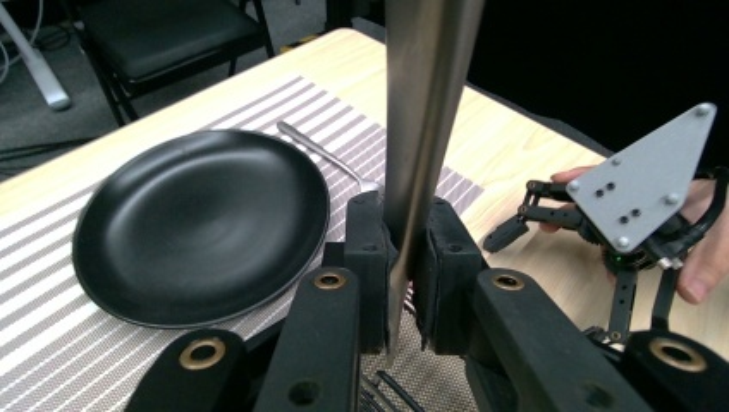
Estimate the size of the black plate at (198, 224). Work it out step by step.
Real size ≈ 20.4 cm
Edges: (77, 269), (324, 187)
Size in pixels = sqrt((324 - 77)^2 + (269 - 187)^2) = 260 px
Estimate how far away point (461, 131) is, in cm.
43.8
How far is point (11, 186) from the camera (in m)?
0.364
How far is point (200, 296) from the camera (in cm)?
29.0
